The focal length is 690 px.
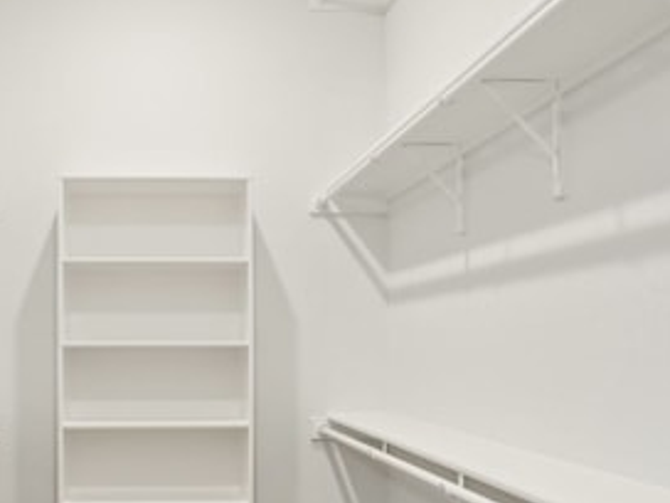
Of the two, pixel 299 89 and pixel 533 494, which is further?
pixel 299 89

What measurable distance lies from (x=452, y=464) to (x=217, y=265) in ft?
4.09

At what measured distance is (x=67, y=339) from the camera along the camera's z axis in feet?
8.15

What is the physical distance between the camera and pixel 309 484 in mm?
2745

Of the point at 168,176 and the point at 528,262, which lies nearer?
the point at 528,262

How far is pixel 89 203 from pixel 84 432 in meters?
0.90

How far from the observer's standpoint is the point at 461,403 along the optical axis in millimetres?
2267

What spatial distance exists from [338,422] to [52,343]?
1.16 meters

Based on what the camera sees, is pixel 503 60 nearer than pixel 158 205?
Yes

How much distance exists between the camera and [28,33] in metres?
2.72

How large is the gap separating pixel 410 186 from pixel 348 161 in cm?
37

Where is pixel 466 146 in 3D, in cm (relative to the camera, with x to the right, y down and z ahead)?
(36, -29, 230)

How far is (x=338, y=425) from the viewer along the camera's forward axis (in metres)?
2.75

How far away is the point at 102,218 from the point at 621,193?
1.78 metres

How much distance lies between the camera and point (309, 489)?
274 centimetres

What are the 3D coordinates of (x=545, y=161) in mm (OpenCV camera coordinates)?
(484, -201, 1915)

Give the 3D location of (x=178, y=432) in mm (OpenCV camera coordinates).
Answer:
(-608, 708, 2594)

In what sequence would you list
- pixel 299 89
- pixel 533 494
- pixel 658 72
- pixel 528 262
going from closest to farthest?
1. pixel 533 494
2. pixel 658 72
3. pixel 528 262
4. pixel 299 89

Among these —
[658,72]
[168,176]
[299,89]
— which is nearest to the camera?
[658,72]

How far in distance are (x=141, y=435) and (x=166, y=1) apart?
174 centimetres

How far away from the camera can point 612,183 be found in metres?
1.66

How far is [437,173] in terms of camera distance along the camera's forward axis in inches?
96.4

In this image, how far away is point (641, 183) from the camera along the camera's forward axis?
158 cm
